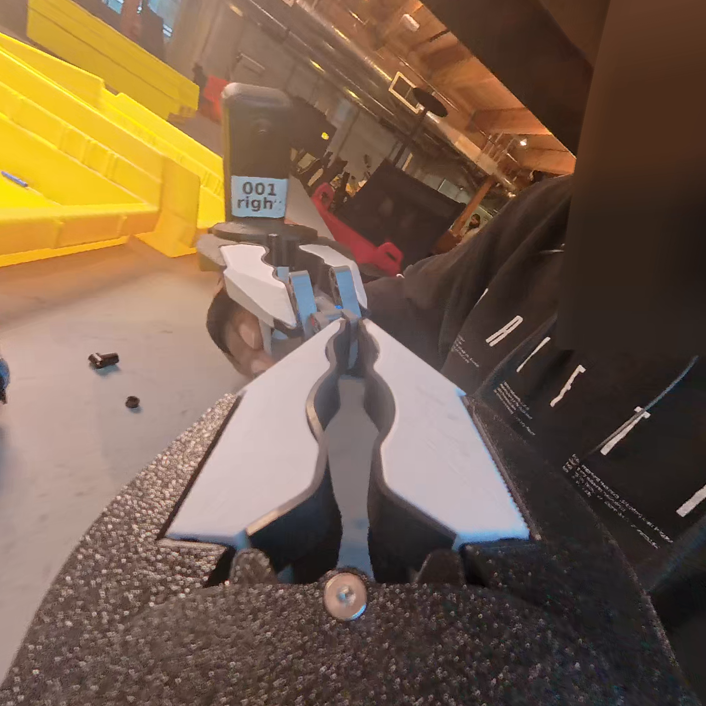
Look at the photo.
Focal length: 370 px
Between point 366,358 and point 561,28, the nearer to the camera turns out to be point 366,358.
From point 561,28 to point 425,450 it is 460.0 centimeters.
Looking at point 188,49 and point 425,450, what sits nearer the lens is point 425,450.
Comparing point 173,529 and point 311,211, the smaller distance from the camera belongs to point 173,529.
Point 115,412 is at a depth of 22.1 centimeters.
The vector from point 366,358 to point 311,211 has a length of 95.5 centimeters.
